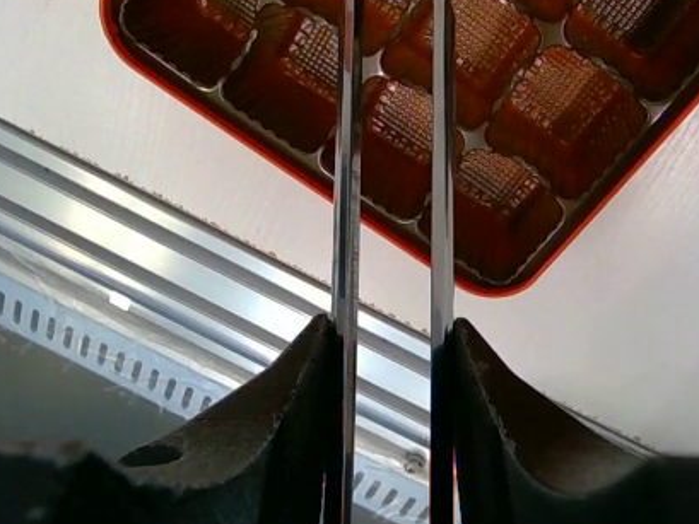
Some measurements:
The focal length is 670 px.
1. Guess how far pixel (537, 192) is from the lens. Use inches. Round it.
roughly 10 in
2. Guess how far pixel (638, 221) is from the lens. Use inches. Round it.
roughly 11 in
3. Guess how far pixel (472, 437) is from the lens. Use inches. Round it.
roughly 3 in
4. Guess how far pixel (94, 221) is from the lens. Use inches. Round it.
roughly 14 in
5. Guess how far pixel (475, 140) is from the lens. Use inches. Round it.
roughly 9 in
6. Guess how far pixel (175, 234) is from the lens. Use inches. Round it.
roughly 14 in
